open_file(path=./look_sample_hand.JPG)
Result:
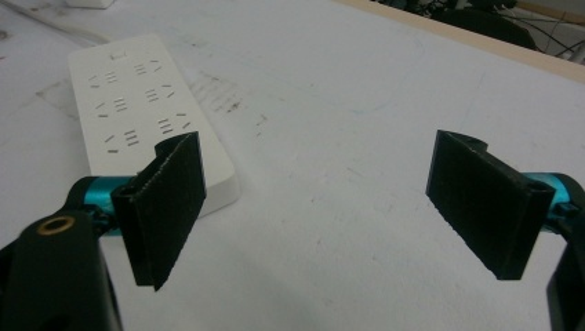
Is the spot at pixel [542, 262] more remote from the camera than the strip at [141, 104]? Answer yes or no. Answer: no
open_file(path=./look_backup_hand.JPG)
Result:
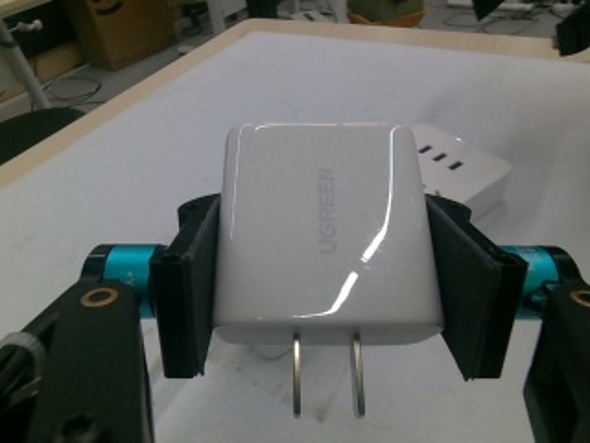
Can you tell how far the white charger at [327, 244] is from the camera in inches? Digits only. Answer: 3.1
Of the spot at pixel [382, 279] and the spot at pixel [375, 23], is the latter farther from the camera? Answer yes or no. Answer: yes
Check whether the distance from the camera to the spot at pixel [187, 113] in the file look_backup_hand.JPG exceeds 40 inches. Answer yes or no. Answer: no
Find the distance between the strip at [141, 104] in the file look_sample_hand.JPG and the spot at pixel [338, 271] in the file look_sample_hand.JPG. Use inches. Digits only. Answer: 7.9
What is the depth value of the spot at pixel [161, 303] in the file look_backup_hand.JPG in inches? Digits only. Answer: 2.5
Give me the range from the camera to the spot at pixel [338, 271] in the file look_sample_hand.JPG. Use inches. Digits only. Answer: 7.6
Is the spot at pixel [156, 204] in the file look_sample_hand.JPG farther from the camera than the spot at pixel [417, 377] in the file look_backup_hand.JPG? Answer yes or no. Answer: no
